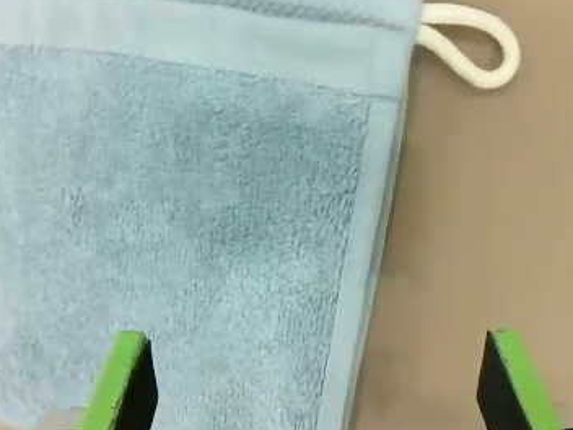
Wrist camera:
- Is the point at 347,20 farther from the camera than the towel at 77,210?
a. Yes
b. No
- b.
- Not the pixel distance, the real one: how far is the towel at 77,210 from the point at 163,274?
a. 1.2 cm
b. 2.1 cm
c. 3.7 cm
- c.
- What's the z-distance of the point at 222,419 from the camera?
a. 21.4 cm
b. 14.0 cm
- a.
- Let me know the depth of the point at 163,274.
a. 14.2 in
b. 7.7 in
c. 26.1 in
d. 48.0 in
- b.
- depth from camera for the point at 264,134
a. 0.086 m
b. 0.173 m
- b.
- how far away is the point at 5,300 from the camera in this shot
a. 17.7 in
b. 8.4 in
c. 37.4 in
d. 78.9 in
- b.
